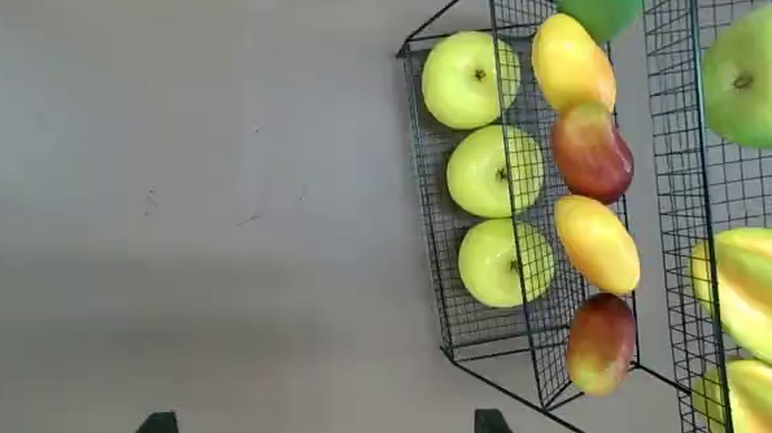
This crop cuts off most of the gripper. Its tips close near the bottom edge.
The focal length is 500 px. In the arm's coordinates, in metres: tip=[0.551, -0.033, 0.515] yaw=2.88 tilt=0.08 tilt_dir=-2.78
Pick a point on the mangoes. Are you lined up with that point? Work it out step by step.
Mangoes: pixel (597, 243)
Spot straight below the gripper: (328, 253)
Offset right in the picture ≈ 0.250 m
Offset up in the picture ≈ 0.025 m
Picture right, in the arm's axes = (cos(yaw), sin(yaw)) = (cos(2.88), sin(2.88)) = (-0.966, 0.259)
Picture up, in the arm's axes = (-sin(yaw), cos(yaw)) = (-0.259, -0.966)
Move = offset right × picture right + offset up × picture up = 0.250 × (-0.966, 0.259) + 0.025 × (-0.259, -0.966) = (-0.248, 0.041) m
Goal = tip + move = (0.551, -0.033) + (-0.248, 0.041) = (0.303, 0.008) m
Distance to move = √((-0.248)² + 0.041²) = 0.251 m
Lined up (within 0.02 m)? 0.251 ≥ 0.02, so no
